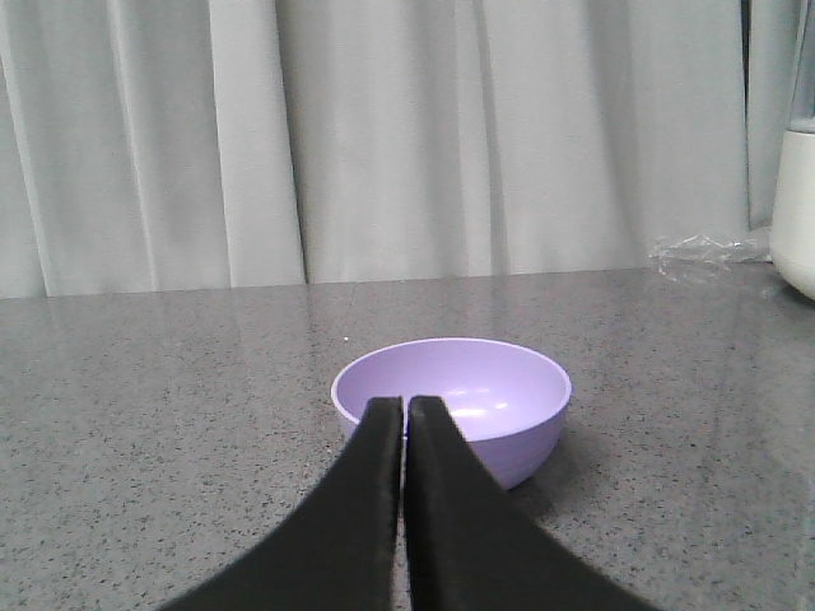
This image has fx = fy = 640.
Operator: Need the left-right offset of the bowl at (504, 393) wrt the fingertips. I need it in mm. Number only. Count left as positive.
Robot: -63
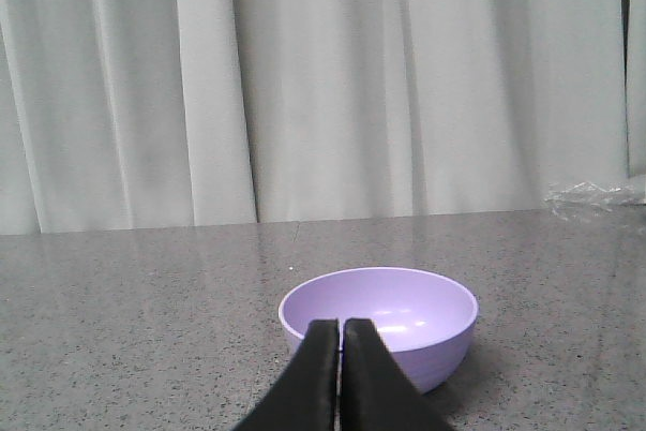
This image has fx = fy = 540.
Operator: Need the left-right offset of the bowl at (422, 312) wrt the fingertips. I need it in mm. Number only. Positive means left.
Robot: -63
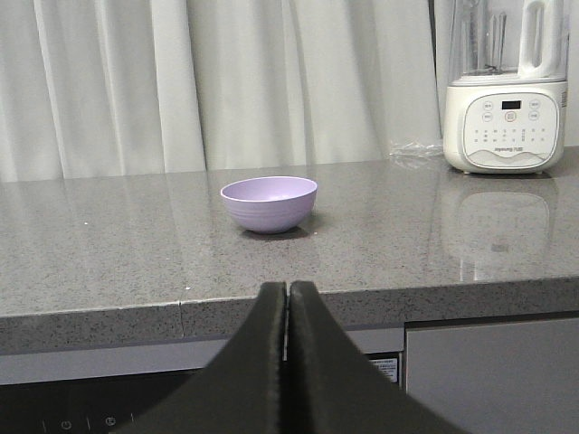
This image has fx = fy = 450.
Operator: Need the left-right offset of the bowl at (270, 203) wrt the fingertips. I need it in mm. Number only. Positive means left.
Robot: 19
